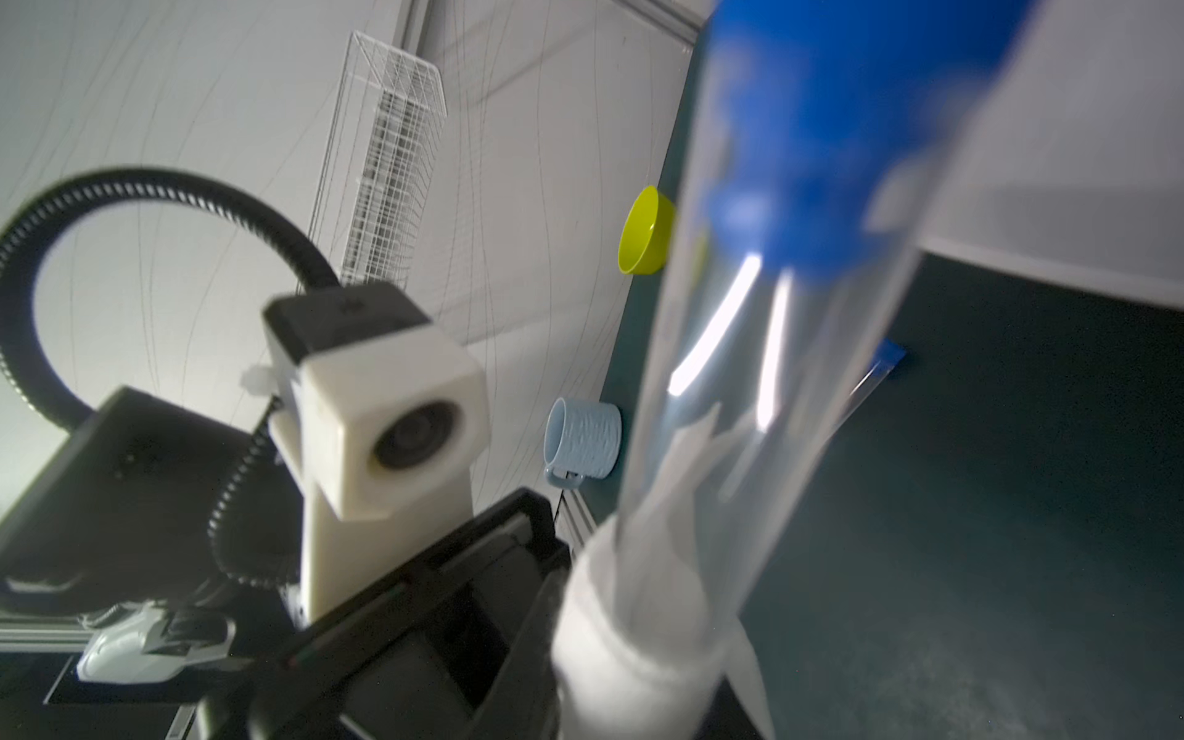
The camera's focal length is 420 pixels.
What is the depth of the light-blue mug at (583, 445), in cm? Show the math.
True size ≈ 10.5 cm
Opposite edges: (544, 440), (618, 450)
Size in pixels = √((618 − 544)² + (450 − 440)²) = 75 px
Distance from the camera = focal length × true size ÷ size in pixels = 420 × 10.5 ÷ 75 = 58.8 cm
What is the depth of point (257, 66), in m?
0.512
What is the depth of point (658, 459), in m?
0.074
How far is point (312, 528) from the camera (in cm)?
9.6
